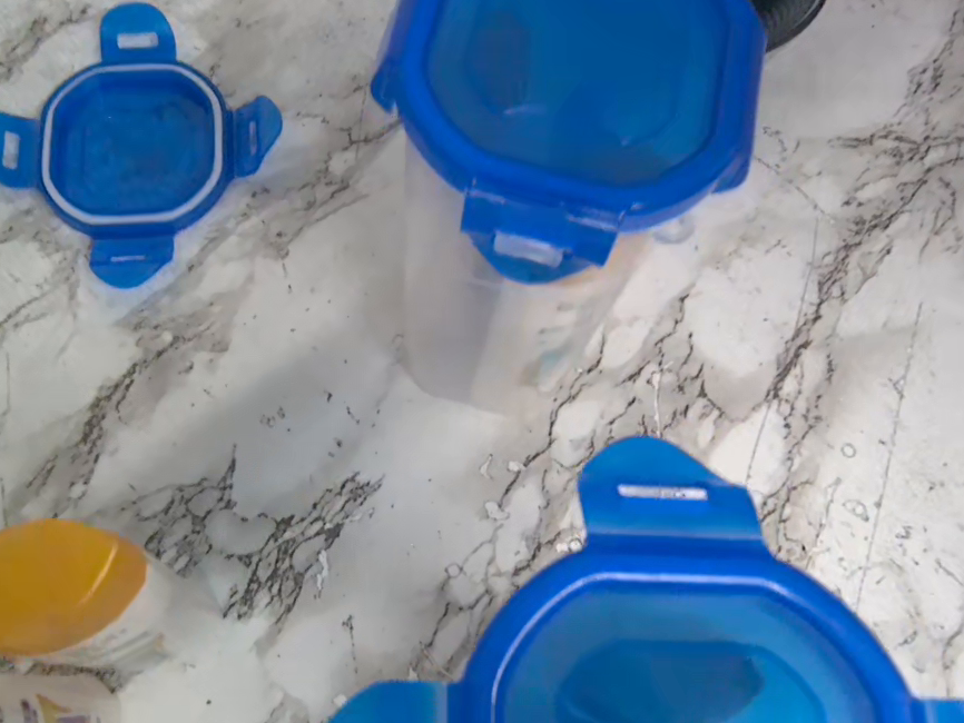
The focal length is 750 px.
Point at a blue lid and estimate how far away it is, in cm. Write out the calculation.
Location: (135, 149)
Endpoints: (55, 210), (191, 68)
Size in the image = √((191 - 55)² + (210 - 68)²) = 197 px
True size ≈ 8.1 cm
Distance from the camera = focal length · true size / size in the image = 750 · 8.1 / 197 = 30.8 cm
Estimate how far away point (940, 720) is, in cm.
12.2
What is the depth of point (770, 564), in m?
0.13
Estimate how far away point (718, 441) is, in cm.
29.1
